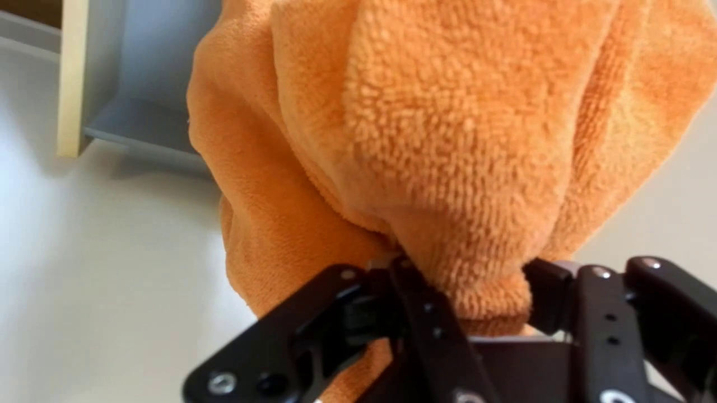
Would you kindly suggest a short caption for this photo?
Robot gripper grasping a cloth

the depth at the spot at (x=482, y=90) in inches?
3.5 in

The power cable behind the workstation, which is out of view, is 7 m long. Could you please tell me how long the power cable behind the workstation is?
The power cable behind the workstation is 7 m long.

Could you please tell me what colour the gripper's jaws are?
Black

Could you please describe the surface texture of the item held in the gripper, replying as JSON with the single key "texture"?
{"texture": "fluffy, looped pile"}

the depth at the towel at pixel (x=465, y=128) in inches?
3.5 in

